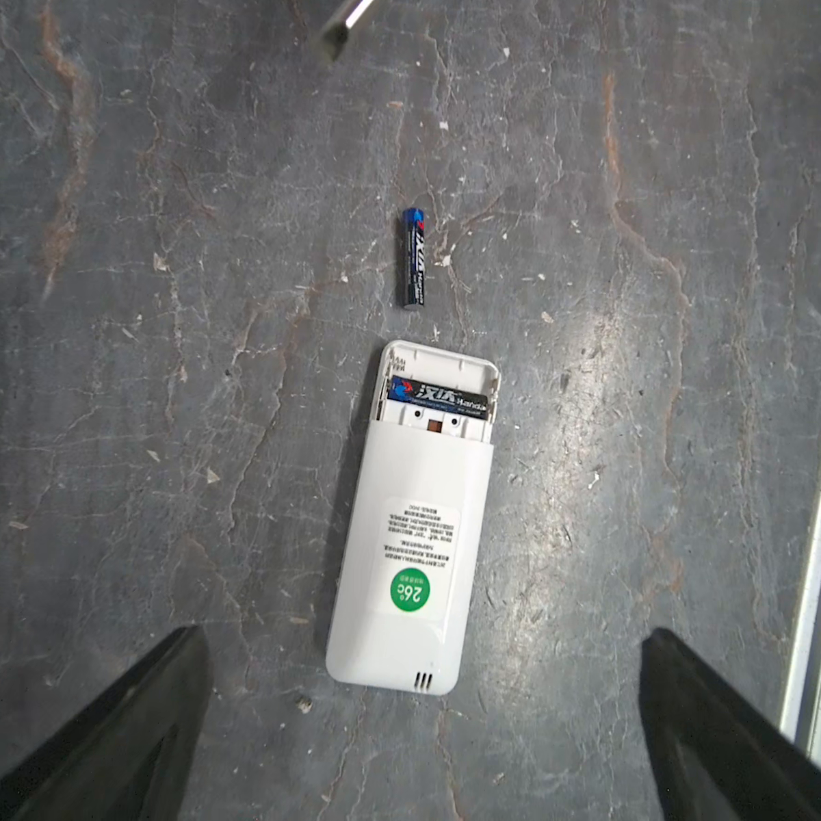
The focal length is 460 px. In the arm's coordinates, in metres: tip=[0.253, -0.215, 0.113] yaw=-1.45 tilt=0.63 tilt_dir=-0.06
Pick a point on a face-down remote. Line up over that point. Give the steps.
Face-down remote: pixel (409, 541)
Where the gripper would land: (386, 571)
Error right in the picture ≈ 0.009 m
Error up in the picture ≈ 0.010 m
Picture right, in the arm's axes = (cos(yaw), sin(yaw)) = (cos(-1.45), sin(-1.45)) = (0.121, -0.993)
Picture up, in the arm's axes = (-sin(yaw), cos(yaw)) = (0.993, 0.121)
Move = error right * picture right + error up * picture up = 0.009 * (0.121, -0.993) + 0.010 * (0.993, 0.121) = (0.011, -0.008) m
Target = tip + move = (0.253, -0.215) + (0.011, -0.008) = (0.264, -0.223) m
Distance to move = sqrt(0.011^2 + (-0.008)^2) = 0.014 m
Lined up to begin with (within 0.02 m)? 0.014 < 0.02, so yes
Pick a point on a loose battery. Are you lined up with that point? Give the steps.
Loose battery: pixel (414, 258)
Where the gripper would land: (386, 571)
Error right in the picture ≈ 0.012 m
Error up in the picture ≈ 0.123 m
Picture right, in the arm's axes = (cos(yaw), sin(yaw)) = (cos(-1.45), sin(-1.45)) = (0.121, -0.993)
Picture up, in the arm's axes = (-sin(yaw), cos(yaw)) = (0.993, 0.121)
Move = error right * picture right + error up * picture up = 0.012 * (0.121, -0.993) + 0.123 * (0.993, 0.121) = (0.124, 0.003) m
Target = tip + move = (0.253, -0.215) + (0.124, 0.003) = (0.377, -0.212) m
Distance to move = sqrt(0.124^2 + 0.003^2) = 0.124 m
Lined up (within 0.02 m)? 0.124 >= 0.02, so no
